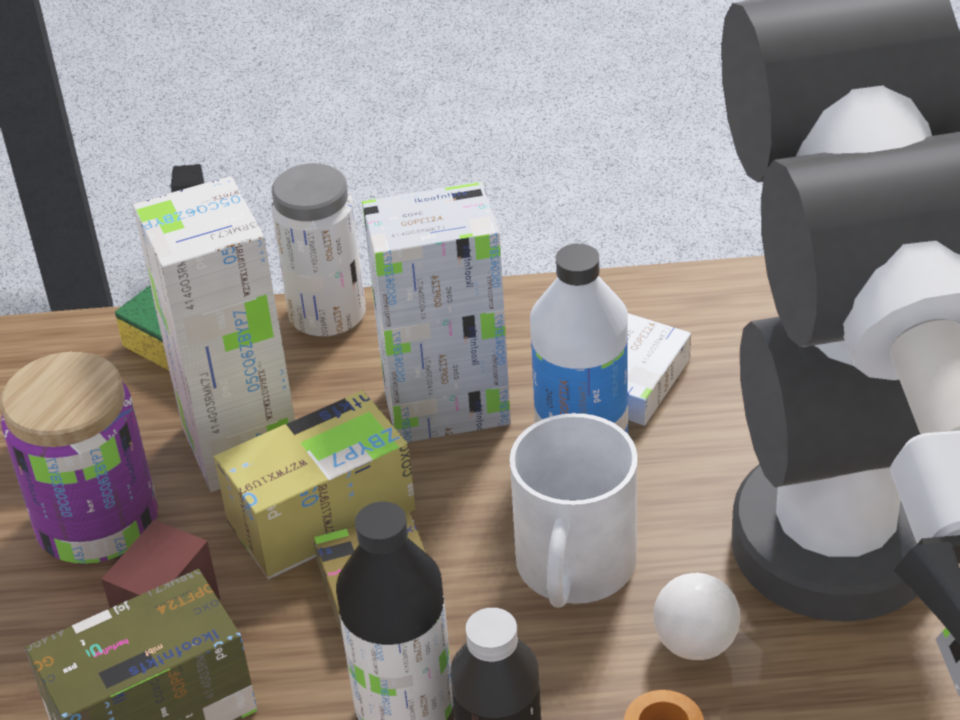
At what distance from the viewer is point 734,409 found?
141.3 cm

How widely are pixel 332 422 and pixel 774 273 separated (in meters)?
0.368

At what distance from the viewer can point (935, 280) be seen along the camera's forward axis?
1011mm

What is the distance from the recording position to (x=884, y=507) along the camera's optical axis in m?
1.231

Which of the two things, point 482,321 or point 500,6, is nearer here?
point 482,321

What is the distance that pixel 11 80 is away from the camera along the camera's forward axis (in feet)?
8.592

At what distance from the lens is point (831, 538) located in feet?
4.075

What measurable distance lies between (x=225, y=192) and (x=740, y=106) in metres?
0.368

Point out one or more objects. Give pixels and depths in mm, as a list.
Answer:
- box (215, 317): 1277 mm
- mug (574, 532): 1233 mm

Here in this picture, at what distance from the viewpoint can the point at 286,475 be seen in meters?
1.290

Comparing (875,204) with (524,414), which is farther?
(524,414)

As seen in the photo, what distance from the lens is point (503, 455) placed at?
1390 millimetres

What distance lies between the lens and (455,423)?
140.1 cm

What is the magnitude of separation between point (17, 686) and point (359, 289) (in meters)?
0.419

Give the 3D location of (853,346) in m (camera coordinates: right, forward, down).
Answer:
(0.206, 1.034, -0.007)

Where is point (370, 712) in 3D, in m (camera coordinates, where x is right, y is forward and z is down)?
(-0.069, 1.176, 0.221)

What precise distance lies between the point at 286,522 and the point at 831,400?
385 mm

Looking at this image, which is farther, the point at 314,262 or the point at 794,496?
the point at 314,262
